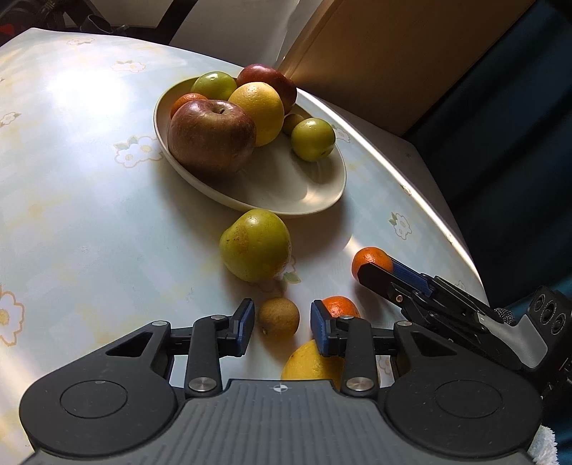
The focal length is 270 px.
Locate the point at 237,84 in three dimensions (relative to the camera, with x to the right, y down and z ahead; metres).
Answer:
(-0.050, -0.165, 0.238)

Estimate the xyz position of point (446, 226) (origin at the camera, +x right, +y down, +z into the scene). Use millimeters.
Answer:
(289, -27, 409)

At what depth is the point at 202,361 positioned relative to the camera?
7.0 centimetres

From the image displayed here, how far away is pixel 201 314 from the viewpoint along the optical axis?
155 millimetres

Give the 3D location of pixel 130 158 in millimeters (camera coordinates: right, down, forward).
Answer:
(-125, -67, 180)

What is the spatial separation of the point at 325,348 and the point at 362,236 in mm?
188

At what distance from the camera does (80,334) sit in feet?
0.36

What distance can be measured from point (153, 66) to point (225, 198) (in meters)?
0.25

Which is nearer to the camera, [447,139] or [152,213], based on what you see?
[152,213]

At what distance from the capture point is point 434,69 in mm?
387

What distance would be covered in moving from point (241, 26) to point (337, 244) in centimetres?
95.5

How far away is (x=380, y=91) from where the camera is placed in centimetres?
44.3

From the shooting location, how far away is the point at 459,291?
0.22m

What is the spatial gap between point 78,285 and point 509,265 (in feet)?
2.09

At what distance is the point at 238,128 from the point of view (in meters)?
0.17

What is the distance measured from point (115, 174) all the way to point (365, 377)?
204 millimetres

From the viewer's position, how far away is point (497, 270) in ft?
1.35

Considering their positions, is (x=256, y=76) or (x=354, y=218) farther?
(x=354, y=218)

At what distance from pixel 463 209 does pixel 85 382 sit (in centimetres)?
63.5

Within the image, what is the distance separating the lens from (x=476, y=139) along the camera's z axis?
17.36 inches

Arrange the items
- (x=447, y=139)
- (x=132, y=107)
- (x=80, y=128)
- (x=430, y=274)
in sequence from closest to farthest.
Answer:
(x=80, y=128) < (x=132, y=107) < (x=430, y=274) < (x=447, y=139)

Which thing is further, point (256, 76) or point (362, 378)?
point (256, 76)

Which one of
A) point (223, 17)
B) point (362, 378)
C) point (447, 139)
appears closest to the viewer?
point (362, 378)
